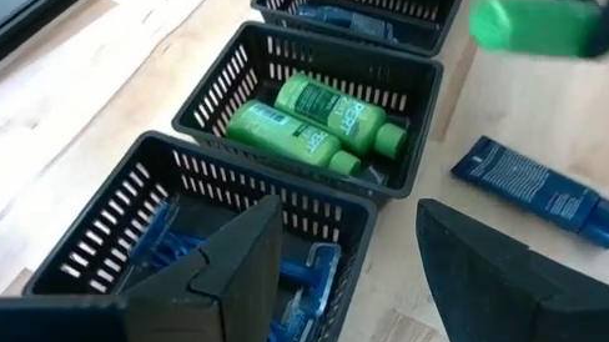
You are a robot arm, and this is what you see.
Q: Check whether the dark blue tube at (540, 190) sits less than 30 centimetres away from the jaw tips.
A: yes
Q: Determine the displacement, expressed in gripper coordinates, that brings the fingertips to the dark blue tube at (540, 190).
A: 14.1 centimetres to the right, 6.5 centimetres down and 14.5 centimetres forward
